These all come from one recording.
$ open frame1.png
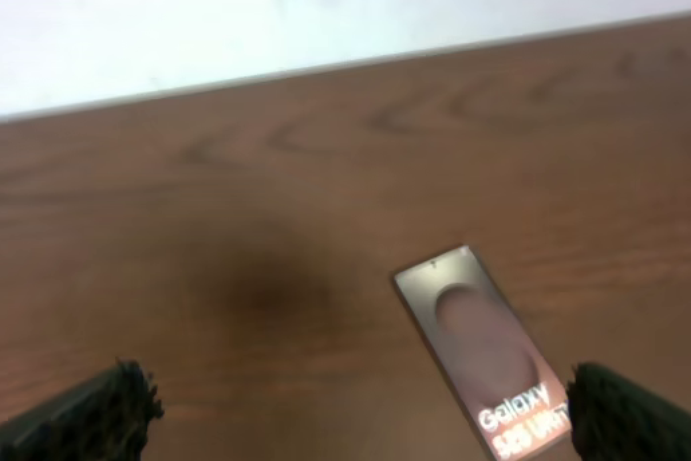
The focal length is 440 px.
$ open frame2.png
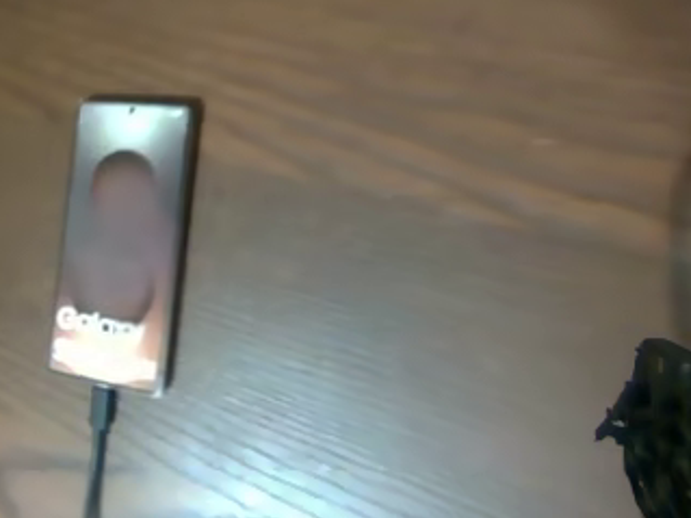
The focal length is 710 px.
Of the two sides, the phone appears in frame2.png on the left.
